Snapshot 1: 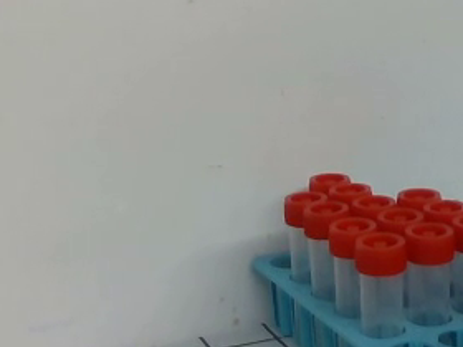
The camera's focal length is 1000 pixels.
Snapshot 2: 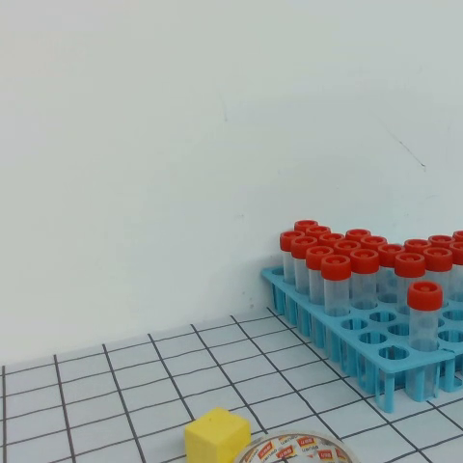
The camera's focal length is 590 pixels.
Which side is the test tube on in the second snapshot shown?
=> right
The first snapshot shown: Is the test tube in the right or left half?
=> right
